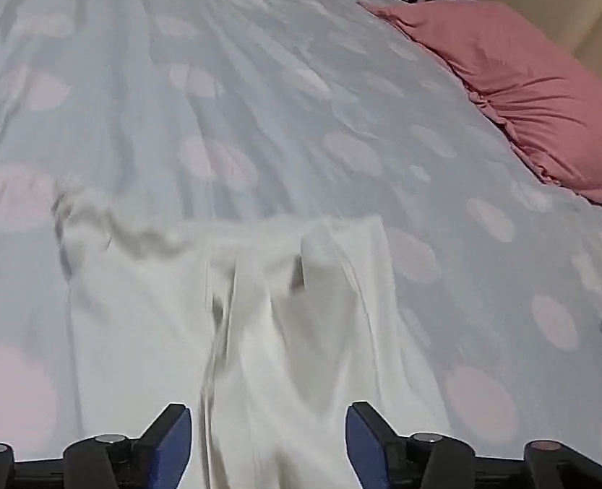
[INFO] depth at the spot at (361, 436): 13 cm.
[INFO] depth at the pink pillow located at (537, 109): 88 cm.
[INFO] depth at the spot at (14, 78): 42 cm.
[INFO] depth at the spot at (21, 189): 33 cm.
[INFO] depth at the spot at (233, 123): 50 cm.
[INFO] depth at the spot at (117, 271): 31 cm.
